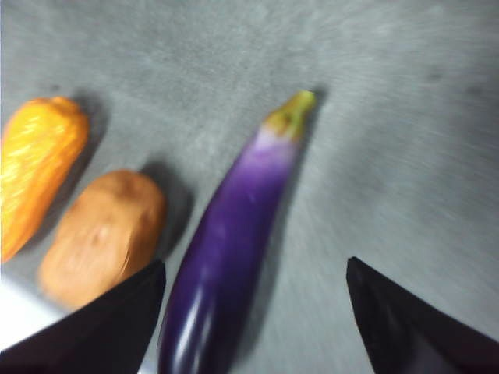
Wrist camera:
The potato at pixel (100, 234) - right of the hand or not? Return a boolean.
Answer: False
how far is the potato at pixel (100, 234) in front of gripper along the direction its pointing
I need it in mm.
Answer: 80 millimeters forward.
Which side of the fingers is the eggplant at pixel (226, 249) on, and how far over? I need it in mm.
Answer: 17 millimeters to the left, roughly.
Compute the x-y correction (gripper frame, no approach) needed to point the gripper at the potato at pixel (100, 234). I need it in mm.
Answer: Move 92 millimeters to the left and 30 millimeters down.
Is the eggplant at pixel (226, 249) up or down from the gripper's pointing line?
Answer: Move the gripper down.
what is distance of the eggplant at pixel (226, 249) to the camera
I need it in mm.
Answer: Looks like 196 millimeters.
